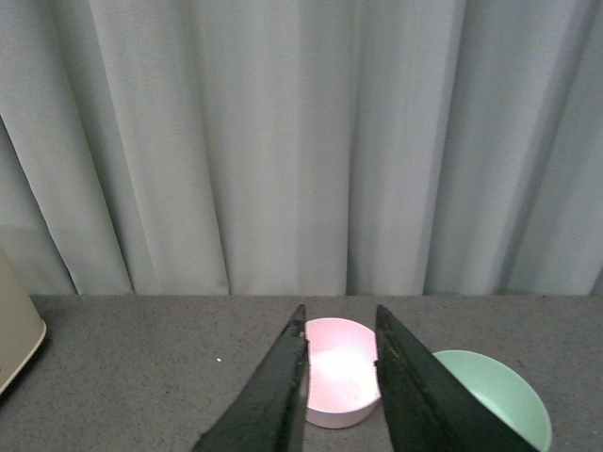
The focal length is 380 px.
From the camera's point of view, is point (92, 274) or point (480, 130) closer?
point (480, 130)

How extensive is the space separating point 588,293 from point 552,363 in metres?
0.185

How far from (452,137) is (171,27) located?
344mm

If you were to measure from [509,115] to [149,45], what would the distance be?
398 millimetres

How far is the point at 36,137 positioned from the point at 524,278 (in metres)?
0.673

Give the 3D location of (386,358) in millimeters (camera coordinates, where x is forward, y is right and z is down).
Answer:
(87, 20, 30)

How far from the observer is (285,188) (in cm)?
45.4

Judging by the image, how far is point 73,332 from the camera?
48.5cm

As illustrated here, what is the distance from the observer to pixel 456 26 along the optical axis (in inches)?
14.31

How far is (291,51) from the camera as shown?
0.373 metres

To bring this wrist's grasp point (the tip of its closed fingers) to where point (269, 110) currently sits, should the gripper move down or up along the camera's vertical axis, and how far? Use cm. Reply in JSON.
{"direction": "up", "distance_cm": 15.4}

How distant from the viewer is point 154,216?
18.31 inches

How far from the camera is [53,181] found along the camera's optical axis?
0.429 meters

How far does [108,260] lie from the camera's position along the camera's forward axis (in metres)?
0.513

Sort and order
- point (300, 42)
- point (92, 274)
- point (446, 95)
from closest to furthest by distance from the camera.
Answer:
point (300, 42) → point (446, 95) → point (92, 274)

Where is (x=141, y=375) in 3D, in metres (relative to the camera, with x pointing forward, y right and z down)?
(0.426, -0.183, 0.166)

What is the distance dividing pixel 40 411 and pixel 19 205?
0.252 meters

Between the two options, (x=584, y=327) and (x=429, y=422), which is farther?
(x=584, y=327)

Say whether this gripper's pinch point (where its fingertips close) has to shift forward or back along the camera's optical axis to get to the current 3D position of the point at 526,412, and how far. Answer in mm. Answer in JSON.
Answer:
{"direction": "forward", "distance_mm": 240}

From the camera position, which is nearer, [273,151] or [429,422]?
[429,422]

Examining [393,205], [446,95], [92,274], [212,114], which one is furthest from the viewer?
[92,274]

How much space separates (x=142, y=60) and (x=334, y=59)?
19.3cm

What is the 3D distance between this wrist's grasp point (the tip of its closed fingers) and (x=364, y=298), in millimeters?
453

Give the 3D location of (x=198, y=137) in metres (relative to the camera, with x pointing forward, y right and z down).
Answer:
(0.427, -0.118, -0.107)

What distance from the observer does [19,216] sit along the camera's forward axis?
0.480m

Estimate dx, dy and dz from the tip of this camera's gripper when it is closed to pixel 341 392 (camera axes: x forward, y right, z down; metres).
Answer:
(0.297, 0.034, 0.150)

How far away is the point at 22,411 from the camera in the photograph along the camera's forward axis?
0.390 metres
